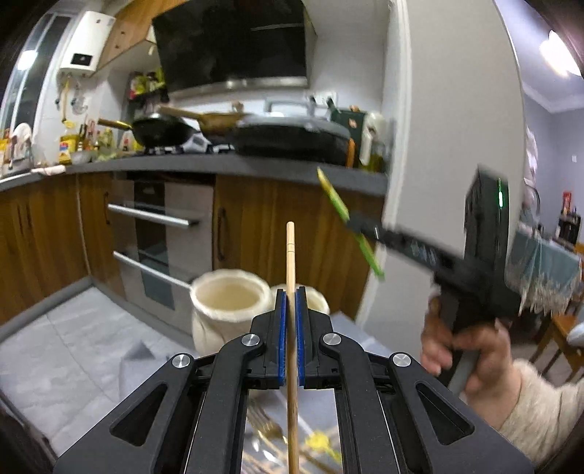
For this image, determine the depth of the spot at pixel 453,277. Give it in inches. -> The distance between the lens and the spot at pixel 453,277 is 4.7 inches.
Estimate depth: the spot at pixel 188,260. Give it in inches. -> Along the camera's viewing axis, the spot at pixel 188,260 is 26.4 inches out.
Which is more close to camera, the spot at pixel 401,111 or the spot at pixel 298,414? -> From the camera's viewpoint, the closer of the spot at pixel 401,111 and the spot at pixel 298,414 is the spot at pixel 298,414.
